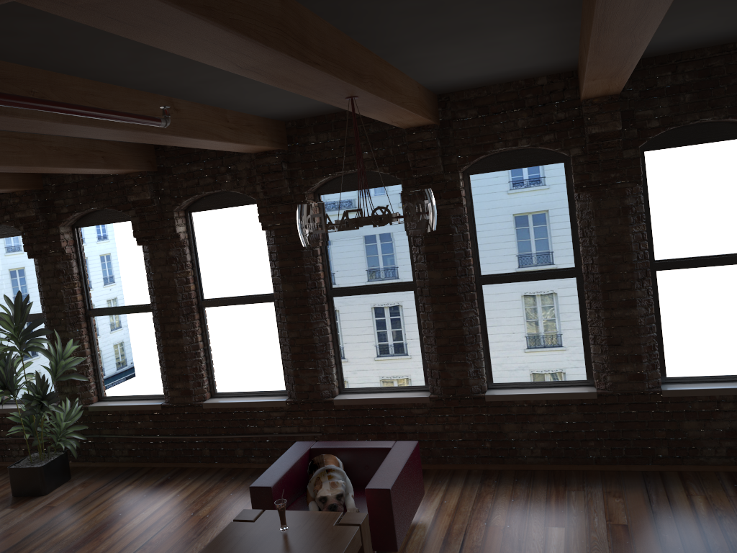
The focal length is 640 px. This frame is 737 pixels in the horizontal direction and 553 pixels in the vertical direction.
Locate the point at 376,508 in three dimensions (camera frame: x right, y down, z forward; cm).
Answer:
(5, 177, 433)

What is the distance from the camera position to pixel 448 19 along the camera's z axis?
3.26 metres

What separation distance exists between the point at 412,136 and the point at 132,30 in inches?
145

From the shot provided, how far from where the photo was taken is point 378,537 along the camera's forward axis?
434 centimetres

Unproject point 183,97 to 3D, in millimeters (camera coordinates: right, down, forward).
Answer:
(-1268, -1022, 4362)

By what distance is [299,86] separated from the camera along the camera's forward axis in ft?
10.4

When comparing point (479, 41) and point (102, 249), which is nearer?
point (479, 41)

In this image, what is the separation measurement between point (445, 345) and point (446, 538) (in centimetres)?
168

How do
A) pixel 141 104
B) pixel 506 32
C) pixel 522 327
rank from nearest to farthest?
pixel 506 32 → pixel 141 104 → pixel 522 327

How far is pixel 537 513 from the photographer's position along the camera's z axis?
16.1 feet

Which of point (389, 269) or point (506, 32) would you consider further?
point (389, 269)

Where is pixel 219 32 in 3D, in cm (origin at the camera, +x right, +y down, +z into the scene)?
(-49, -71, 212)

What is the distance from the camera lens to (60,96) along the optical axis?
3.35 m

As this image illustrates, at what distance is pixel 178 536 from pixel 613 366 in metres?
3.90

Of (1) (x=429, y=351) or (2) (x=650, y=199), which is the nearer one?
(2) (x=650, y=199)

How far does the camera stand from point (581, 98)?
4973 millimetres

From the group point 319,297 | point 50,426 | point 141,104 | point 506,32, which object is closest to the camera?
point 506,32

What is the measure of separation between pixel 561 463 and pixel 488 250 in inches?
77.5

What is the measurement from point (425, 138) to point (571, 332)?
213 centimetres

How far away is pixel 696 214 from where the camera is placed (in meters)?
5.27

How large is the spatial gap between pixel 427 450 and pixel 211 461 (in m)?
2.34

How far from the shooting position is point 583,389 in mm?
5556

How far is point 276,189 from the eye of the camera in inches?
237
